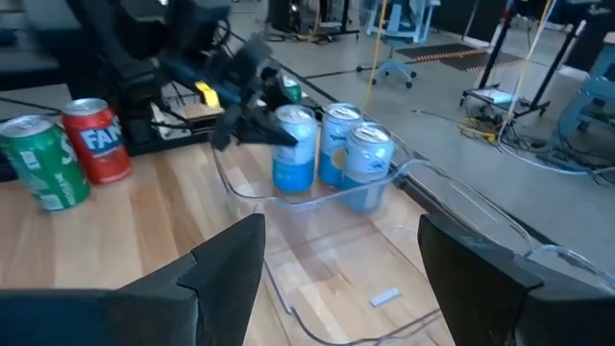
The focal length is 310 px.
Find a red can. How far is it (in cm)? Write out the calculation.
Location: (90, 121)
Endpoints: (79, 99), (117, 180)
Apparent size = sqrt((117 - 79)**2 + (180 - 99)**2) = 89 px
Actual size ~ 12.8 cm
Distance from the camera = focal length * actual size / apparent size = 310 * 12.8 / 89 = 44.6 cm
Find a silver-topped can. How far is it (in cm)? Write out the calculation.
Location: (342, 116)
Endpoints: (327, 184), (346, 103)
Apparent size = sqrt((346 - 327)**2 + (184 - 103)**2) = 83 px
Actual size ~ 13.3 cm
Distance from the camera = focal length * actual size / apparent size = 310 * 13.3 / 83 = 49.7 cm
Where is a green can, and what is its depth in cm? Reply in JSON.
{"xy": [35, 143], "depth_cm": 37.4}
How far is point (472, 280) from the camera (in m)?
0.075
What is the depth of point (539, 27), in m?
2.378
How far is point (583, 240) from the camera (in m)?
1.696
